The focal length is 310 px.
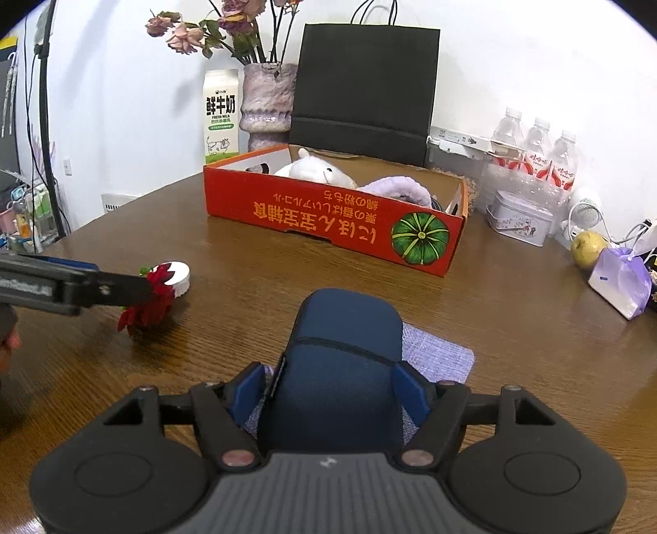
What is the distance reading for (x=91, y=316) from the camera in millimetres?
212

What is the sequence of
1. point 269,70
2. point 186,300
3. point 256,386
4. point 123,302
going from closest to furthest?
point 256,386 → point 123,302 → point 186,300 → point 269,70

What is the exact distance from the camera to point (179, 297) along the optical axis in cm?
24.7

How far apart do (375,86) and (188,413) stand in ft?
1.740

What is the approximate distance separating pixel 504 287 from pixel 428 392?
0.902ft

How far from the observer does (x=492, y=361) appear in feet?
0.705

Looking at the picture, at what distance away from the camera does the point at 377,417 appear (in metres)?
0.115

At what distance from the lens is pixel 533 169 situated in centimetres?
43.7

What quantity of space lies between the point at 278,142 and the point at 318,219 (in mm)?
330

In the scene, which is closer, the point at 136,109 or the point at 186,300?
the point at 186,300

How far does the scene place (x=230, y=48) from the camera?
0.434 meters

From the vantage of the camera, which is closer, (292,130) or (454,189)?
(454,189)

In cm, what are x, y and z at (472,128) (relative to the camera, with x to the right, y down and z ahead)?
(28.5, -33.3, 48.9)

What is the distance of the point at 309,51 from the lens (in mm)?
422

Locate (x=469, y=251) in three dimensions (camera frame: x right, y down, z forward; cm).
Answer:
(18.8, -6.1, 37.4)

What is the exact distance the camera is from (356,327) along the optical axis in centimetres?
15.1

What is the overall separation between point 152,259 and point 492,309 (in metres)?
0.360

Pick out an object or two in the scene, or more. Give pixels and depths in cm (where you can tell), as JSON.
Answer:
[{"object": "lilac cloth", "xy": [439, 355], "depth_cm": 20.6}, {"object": "white plush toy", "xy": [311, 171], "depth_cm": 30.9}, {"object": "red cardboard box", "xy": [329, 218], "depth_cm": 32.4}, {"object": "purple cloth", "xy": [396, 191], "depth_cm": 30.2}, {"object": "purple packet", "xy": [620, 279]}, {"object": "tin", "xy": [520, 218], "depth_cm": 42.4}]
